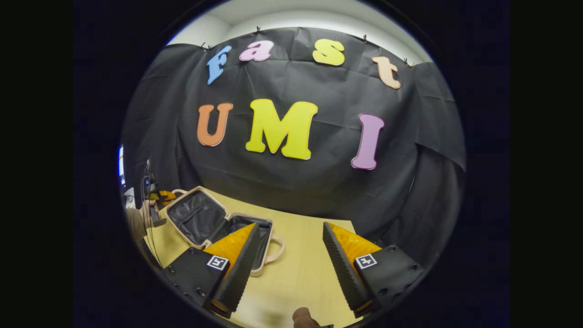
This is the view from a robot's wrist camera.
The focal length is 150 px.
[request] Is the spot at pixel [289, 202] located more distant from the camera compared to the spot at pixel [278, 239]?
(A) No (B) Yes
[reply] (B) Yes
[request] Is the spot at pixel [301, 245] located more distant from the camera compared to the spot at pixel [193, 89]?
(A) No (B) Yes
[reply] (A) No
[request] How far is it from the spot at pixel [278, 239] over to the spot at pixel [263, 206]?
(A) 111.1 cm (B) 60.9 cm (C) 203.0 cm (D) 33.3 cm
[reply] (D) 33.3 cm
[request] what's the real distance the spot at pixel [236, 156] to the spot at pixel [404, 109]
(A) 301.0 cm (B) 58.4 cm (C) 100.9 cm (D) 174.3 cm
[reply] (C) 100.9 cm
